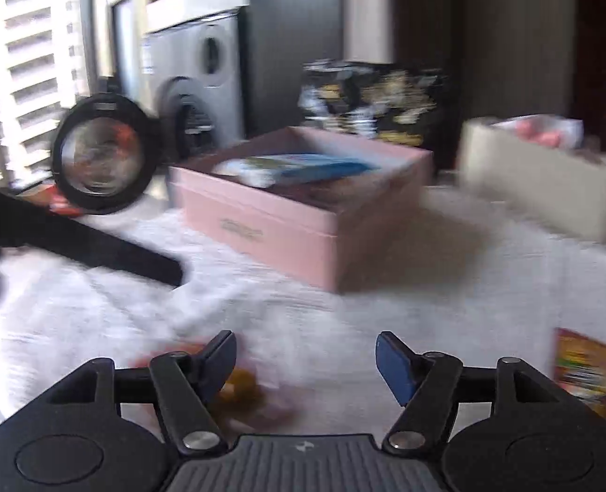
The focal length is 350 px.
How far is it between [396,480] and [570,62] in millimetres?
951

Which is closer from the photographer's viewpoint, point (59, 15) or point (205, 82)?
point (205, 82)

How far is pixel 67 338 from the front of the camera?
0.713 ft

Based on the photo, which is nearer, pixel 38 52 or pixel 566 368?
pixel 566 368

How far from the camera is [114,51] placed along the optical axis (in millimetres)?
1414

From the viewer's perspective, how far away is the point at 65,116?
101.1cm

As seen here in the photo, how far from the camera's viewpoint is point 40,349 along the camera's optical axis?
20.5 centimetres

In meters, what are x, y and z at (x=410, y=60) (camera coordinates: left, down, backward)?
(-0.200, -0.349, -0.566)

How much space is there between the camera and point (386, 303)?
10.20 inches

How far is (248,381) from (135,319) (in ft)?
0.374

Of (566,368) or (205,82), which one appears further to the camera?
(205,82)

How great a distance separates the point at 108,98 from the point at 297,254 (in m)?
1.213

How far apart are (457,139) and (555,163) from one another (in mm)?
183

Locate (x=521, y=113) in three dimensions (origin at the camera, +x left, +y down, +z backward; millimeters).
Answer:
(-535, -330, -693)

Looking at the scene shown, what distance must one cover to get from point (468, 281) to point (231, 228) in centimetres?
21.8

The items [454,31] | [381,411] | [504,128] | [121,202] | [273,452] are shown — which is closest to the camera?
[273,452]

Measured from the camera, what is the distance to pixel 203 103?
976 mm

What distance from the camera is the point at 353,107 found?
19.47 inches

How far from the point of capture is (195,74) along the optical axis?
37.07 inches

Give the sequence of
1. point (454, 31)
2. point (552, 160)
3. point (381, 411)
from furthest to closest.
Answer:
point (454, 31), point (552, 160), point (381, 411)

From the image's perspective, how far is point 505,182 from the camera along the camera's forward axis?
0.371 m

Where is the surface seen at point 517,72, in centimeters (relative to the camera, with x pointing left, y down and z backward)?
(-51.4, -42.3, -64.8)

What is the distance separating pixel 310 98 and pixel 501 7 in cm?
56.2
